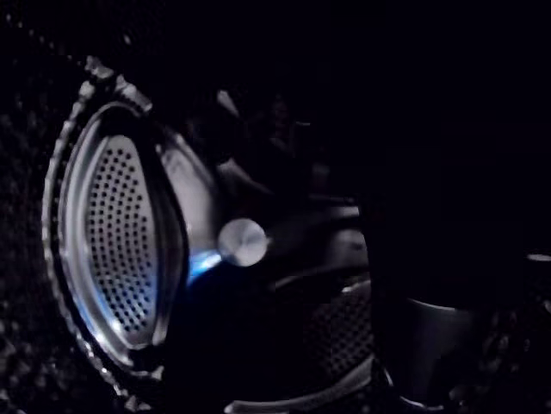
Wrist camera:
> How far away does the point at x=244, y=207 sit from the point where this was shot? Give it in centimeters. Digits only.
14.7
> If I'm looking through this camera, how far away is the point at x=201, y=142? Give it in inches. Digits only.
5.2
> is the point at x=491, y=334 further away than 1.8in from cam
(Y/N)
Y.
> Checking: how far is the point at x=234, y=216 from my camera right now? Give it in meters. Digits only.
0.149
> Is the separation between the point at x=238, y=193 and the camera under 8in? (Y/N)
Y.
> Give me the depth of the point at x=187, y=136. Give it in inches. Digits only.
5.2
